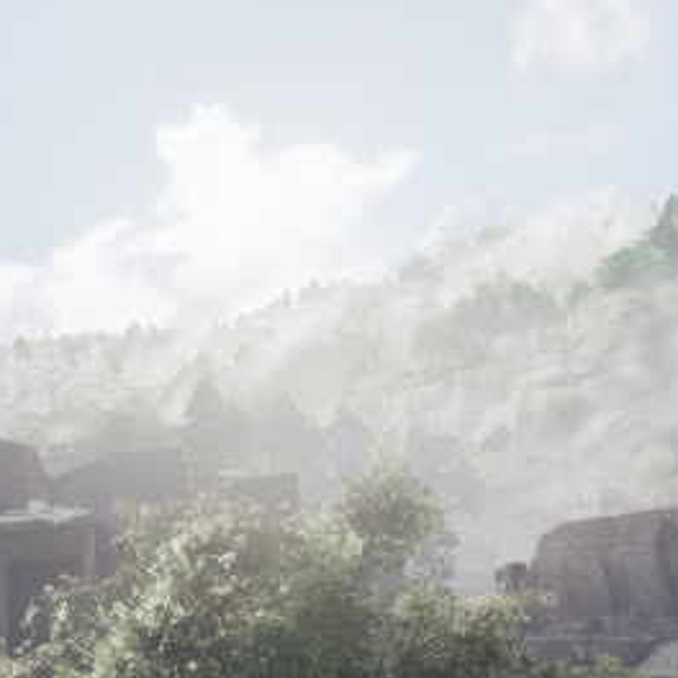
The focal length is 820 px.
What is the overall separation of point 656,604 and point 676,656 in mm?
4873

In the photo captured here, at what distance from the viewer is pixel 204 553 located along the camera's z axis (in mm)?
6215

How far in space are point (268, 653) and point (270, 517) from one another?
43.7 meters

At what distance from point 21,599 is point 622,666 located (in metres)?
26.0

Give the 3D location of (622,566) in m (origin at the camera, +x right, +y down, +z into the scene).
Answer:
(12.99, 10.23, 42.18)

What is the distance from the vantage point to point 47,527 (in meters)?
21.8

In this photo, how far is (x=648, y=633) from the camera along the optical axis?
127 feet

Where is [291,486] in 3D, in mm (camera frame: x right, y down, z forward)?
(-3236, 8495, 51332)

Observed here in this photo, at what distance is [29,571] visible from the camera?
23575mm

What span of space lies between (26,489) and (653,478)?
63.5 m

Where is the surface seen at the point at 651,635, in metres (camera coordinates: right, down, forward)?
(12.95, 12.20, 38.78)

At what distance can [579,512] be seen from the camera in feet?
270

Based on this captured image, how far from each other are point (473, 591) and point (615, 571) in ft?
92.9

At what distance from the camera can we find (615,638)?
39087 millimetres

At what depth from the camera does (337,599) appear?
7.75 meters

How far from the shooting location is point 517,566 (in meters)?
47.0

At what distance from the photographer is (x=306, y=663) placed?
7.54 metres
